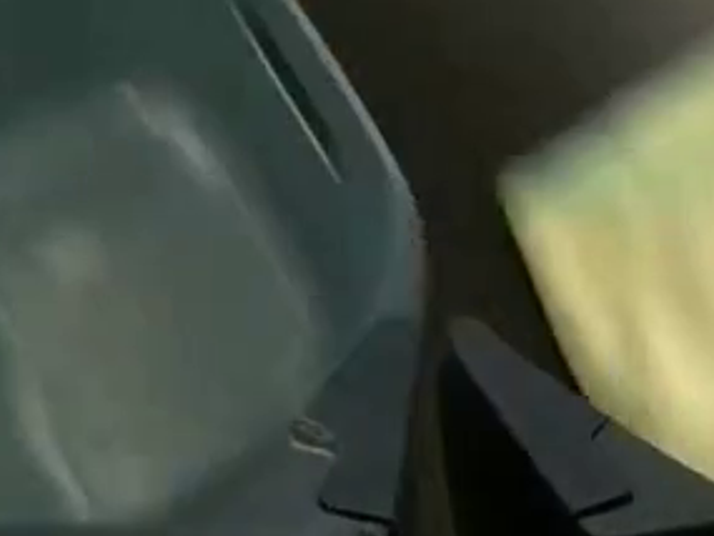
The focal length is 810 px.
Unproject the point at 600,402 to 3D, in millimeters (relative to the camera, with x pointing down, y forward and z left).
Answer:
(48, 297, -88)

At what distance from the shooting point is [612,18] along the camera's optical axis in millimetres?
344

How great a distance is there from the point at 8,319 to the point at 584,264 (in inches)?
8.48

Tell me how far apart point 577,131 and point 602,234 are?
0.04m

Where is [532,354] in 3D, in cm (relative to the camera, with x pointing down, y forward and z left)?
(3.2, 30.4, -6.5)

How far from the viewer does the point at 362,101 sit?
328 millimetres

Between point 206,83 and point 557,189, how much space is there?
142 mm

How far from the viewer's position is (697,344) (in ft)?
1.00

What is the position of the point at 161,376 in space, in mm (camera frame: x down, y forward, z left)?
(39, 297, 70)

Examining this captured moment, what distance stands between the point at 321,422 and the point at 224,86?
0.24 meters

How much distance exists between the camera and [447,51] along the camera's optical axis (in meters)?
0.34

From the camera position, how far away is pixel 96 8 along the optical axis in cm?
29.0

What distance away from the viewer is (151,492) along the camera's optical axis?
0.29 metres

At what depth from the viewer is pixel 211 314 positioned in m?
0.30

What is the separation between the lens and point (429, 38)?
0.34 metres

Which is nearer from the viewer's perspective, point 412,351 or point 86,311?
point 412,351

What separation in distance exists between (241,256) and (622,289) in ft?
0.47

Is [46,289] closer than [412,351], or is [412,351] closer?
[412,351]

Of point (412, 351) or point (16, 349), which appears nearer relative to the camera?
point (412, 351)

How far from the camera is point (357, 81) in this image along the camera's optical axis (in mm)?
330

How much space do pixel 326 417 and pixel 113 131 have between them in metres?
0.27
